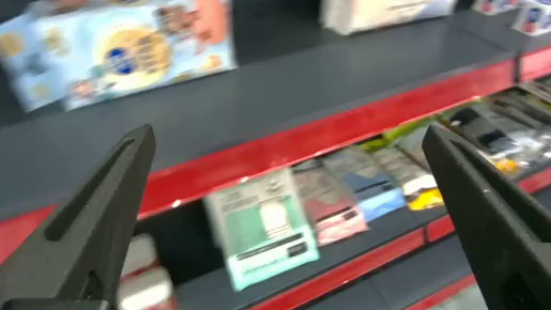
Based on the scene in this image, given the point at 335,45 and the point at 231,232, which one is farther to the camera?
the point at 231,232

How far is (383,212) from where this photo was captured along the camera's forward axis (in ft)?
2.64

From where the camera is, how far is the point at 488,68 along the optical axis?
0.47 m

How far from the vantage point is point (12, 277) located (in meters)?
0.07

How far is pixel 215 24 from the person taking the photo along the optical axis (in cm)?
41.8

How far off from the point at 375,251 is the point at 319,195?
16.8 centimetres

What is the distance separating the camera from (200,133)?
367mm

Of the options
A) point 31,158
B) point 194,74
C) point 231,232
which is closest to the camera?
point 31,158

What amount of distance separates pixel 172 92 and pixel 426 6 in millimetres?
410

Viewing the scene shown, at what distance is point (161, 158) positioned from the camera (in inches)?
13.21

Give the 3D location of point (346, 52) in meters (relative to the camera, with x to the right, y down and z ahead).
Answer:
(0.099, -0.144, 0.500)

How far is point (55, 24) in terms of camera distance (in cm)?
35.1

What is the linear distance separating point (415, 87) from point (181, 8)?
292mm

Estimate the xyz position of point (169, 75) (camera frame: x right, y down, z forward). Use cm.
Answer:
(-13.2, -9.8, 43.0)

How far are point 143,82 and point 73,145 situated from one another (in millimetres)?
111

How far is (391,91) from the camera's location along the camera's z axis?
0.42m

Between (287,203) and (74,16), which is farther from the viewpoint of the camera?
(287,203)

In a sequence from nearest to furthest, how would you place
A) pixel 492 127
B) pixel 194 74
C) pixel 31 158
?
pixel 31 158, pixel 194 74, pixel 492 127

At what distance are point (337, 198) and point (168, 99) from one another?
48.8cm

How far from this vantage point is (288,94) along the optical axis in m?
0.42

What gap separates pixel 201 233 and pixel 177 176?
0.48 metres

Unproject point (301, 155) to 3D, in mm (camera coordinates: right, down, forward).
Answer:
(27, 1, 386)

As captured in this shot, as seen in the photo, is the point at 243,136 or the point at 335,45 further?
the point at 335,45
